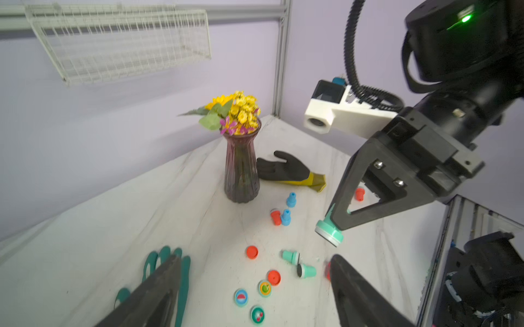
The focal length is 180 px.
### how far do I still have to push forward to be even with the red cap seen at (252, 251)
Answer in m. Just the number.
0.224

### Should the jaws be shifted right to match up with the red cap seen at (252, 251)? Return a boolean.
False

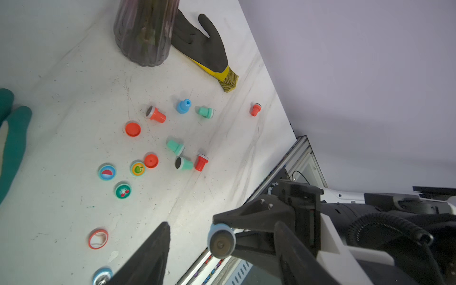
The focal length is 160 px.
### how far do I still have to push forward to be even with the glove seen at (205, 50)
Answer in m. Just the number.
0.417

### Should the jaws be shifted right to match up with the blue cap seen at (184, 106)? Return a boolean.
False

